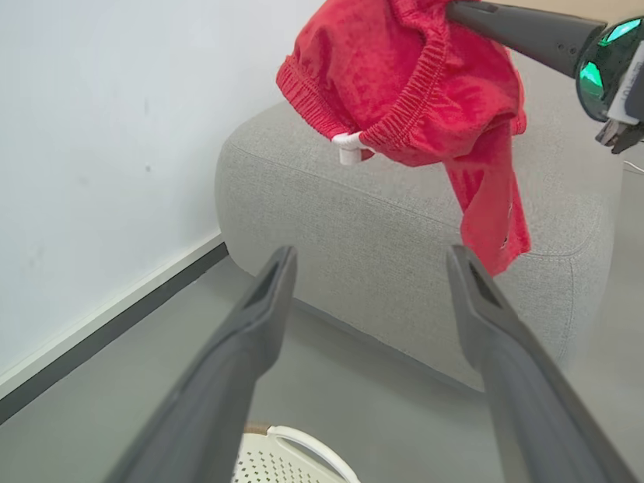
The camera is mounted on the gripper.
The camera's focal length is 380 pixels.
(1) From the camera, how far is the seat at (354, 196)?
Solution: Roughly 0.454 meters from the viewpoint.
(2) From the camera, how far is the spot at pixel (547, 227)?
Solution: Close to 0.369 meters.
(3) Need to know the nearer one: the spot at pixel (191, 103) or the spot at pixel (597, 255).
Solution: The closer one is the spot at pixel (597, 255).
(4) Along the viewing direction, how far away is the spot at pixel (61, 456)?
Solution: 0.538 meters or so.
(5) How much distance separates the camera from the spot at pixel (475, 430)?
Solution: Somewhere near 0.522 meters.
